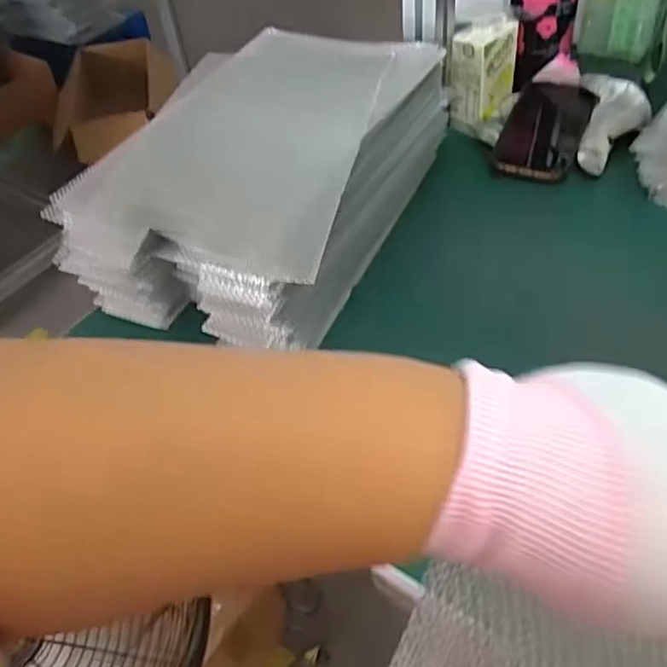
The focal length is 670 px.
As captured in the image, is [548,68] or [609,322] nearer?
[609,322]

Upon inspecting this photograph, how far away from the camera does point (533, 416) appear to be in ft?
0.65

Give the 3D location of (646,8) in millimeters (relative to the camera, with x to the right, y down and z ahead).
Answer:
(337, -350, 723)

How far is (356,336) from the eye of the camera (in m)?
0.57

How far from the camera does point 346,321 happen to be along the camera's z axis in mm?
581

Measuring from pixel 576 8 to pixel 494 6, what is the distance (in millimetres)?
212

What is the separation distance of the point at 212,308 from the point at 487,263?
25.5 centimetres

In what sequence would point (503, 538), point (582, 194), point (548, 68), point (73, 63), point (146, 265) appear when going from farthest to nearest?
point (73, 63)
point (548, 68)
point (582, 194)
point (146, 265)
point (503, 538)

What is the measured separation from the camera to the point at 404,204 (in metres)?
0.68

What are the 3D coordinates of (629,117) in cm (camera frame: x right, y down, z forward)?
(30.9, -22.6, 69.9)

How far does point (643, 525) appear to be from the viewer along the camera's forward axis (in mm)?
189

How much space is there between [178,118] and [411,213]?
24.1 cm

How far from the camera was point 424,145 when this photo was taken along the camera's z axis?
68.7 cm

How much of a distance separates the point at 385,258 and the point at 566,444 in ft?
1.45

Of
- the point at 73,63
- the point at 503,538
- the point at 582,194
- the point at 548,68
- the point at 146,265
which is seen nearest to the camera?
the point at 503,538

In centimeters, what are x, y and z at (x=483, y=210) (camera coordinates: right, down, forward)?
(14.8, -12.2, 66.1)

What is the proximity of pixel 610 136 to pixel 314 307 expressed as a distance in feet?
1.27

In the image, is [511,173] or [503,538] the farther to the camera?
[511,173]

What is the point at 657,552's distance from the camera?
0.19 metres

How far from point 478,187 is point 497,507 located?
552 mm

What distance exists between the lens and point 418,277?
23.96 inches

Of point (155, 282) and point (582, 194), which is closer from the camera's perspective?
point (155, 282)

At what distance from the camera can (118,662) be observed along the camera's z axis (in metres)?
0.75
